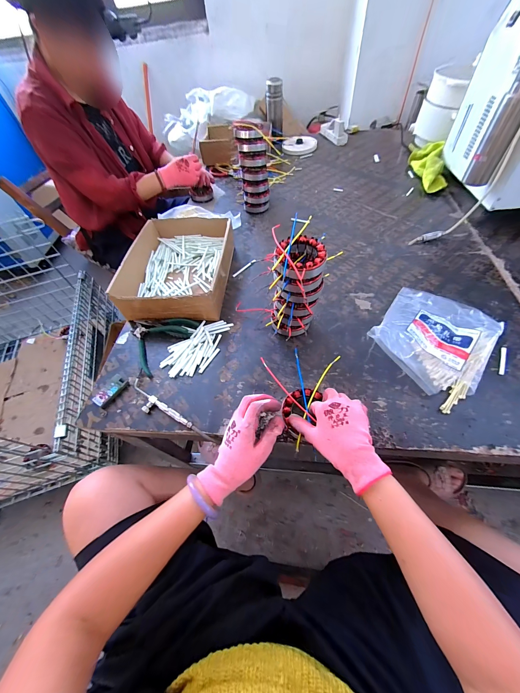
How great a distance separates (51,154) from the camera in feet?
2.425

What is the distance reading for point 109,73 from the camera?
0.717 meters

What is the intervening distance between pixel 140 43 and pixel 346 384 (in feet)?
6.585

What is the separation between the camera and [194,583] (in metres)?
0.369

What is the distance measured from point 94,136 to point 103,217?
23.0 cm

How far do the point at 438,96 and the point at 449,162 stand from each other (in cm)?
27.6

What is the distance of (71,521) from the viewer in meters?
0.382

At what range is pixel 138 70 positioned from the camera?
1.374 meters

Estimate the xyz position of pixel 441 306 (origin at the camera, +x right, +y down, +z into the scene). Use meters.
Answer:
(0.403, -0.090, 0.553)

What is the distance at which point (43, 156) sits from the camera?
747 millimetres

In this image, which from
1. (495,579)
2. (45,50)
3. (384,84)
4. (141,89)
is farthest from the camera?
(141,89)

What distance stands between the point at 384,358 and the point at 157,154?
1.137 meters

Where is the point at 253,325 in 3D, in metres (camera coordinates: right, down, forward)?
(-0.015, -0.050, 0.576)

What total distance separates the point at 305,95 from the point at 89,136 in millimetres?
1374

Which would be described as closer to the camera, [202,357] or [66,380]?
[202,357]

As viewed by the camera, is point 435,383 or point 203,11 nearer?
point 435,383

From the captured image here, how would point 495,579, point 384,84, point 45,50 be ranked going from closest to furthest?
point 495,579 → point 45,50 → point 384,84

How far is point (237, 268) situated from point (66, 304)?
978 millimetres

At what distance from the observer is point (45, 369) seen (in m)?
1.115

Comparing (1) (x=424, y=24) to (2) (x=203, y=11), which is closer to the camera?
(1) (x=424, y=24)

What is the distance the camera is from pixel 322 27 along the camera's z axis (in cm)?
127.6

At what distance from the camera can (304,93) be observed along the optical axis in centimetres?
147.6

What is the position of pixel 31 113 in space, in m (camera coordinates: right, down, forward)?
(-0.612, -0.627, 0.667)
